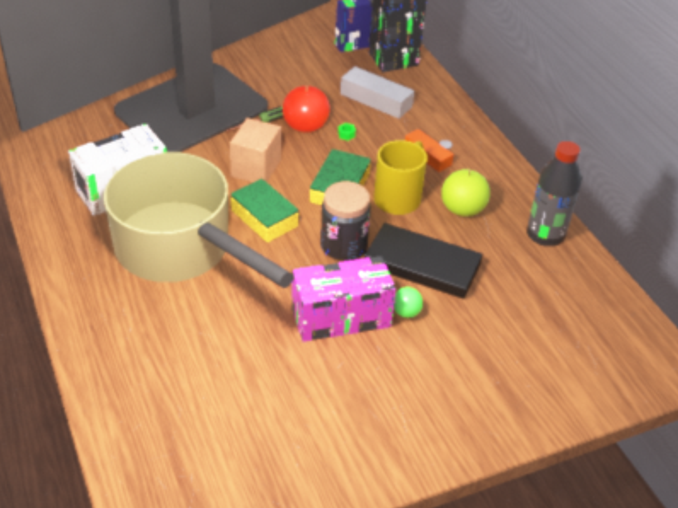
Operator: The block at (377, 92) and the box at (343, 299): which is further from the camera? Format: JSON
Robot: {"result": "block"}
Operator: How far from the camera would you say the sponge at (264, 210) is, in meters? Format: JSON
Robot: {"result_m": 1.4}
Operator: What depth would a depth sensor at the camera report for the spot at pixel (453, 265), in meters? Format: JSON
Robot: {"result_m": 1.4}
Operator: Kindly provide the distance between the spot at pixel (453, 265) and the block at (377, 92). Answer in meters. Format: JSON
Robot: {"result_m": 0.4}
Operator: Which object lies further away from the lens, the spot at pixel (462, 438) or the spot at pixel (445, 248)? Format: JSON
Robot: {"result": "spot at pixel (445, 248)"}
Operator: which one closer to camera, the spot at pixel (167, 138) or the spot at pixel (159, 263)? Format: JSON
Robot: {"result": "spot at pixel (159, 263)"}
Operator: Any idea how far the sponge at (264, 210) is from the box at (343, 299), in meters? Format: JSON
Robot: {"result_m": 0.2}
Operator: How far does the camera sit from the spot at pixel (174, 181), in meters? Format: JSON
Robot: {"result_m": 1.4}
